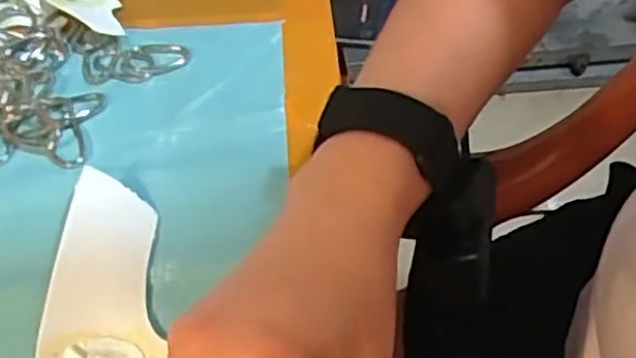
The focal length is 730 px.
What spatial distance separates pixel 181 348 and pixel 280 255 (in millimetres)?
49

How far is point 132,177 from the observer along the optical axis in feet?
1.22

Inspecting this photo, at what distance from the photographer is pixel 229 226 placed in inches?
13.86

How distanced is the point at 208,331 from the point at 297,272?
36mm

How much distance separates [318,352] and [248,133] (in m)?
0.17

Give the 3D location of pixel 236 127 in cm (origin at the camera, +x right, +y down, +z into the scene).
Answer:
(-4.2, -2.6, 38.7)

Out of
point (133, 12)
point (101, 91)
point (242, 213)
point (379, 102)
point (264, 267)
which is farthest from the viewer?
point (133, 12)

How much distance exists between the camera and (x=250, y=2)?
0.45 m

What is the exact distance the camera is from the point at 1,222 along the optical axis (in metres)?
0.36

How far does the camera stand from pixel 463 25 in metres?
0.33

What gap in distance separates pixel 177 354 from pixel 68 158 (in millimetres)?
170

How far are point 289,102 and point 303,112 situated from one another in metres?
0.01

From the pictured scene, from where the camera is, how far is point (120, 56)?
41.8 centimetres

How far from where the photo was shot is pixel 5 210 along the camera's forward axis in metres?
0.36

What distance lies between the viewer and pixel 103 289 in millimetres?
326

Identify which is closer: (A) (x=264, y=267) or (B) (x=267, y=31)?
(A) (x=264, y=267)

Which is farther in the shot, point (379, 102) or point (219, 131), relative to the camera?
point (219, 131)

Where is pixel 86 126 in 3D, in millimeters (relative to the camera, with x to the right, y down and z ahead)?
(-118, -27, 392)

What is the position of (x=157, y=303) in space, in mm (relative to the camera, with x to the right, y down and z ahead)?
(-69, 54, 328)

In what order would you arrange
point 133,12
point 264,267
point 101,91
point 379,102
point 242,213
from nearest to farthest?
point 264,267
point 379,102
point 242,213
point 101,91
point 133,12

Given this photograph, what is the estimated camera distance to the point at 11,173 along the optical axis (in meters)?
0.38
